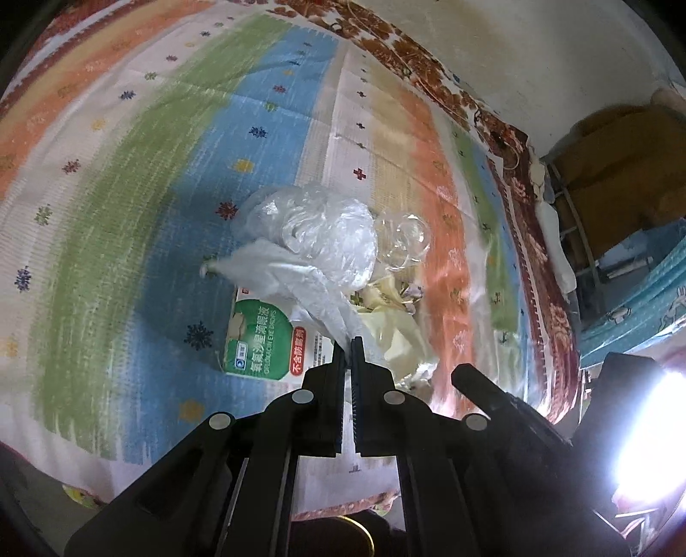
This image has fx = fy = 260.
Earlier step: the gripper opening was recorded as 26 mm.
<question>From where this photo was taken, how far away is pixel x=279, y=191? Roughly is fine. Write numbers in words.</question>
<answer>One hundred ninety-eight millimetres</answer>
<question>What's the depth of the white crumpled wrapper seen at x=283, y=270 in this frame? Roughly is fine. Write numbers in words.</question>
<answer>One hundred forty-eight millimetres</answer>
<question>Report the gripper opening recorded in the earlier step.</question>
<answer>26 mm</answer>
<question>Say which is nearer to the lens: pixel x=311, y=65 or the spot seen at x=394, y=334.</question>
<answer>The spot seen at x=394, y=334</answer>
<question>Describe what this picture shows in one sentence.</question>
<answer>A black two-fingered gripper reaches over a colorful striped cloth holding crumpled clear and white plastic, a green-and-white box and a pale yellow crumpled item, with a bright light at the right.</answer>
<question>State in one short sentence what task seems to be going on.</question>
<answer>The gripper seems to be picking up or clearing crumpled wrappers and other small items from a striped cloth.</answer>
